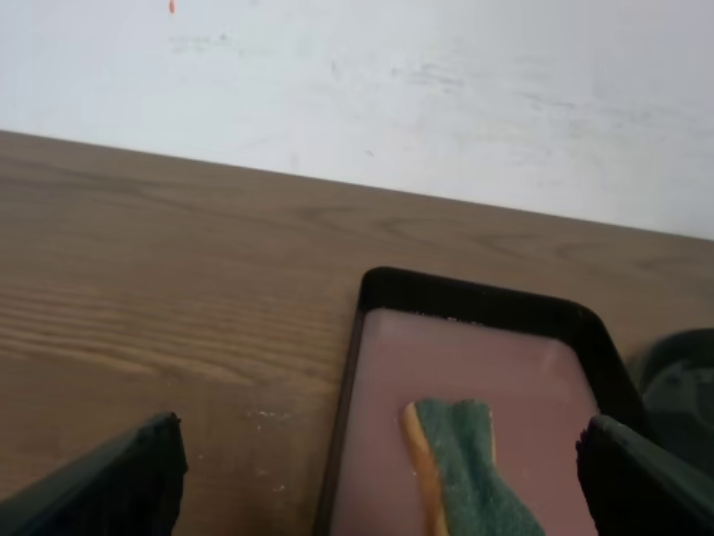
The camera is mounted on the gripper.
What's farther from the viewpoint: pixel (560, 331) or pixel (115, 49)?
Answer:
Pixel (115, 49).
Need to know how much deeper pixel (429, 285) is than pixel (564, 501). No need to be exact. Write numbers in words.
Answer:
Four inches.
Tell me how far into the scene the white wall seen at (500, 90) sits, measured from the camera. No need to be exact. Write numbers in words.
Answer:
Twenty-two inches.
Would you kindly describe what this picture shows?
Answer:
A brown wooden surface against a white wall holds a black-rimmed tray with a pink base and a green and tan item in it, with a dark round object at the right and two dark gripper fingers at the lower edges.
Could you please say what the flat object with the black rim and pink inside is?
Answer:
It looks like a rectangular tray with rounded corners.
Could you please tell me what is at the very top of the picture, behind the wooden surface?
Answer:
It is a white wall with some faint marks on it.
Pixel (158, 219) and pixel (539, 93): which is further from the camera?
Answer:
Pixel (539, 93).
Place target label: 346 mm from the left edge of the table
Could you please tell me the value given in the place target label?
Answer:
The place target label gives 346 mm.
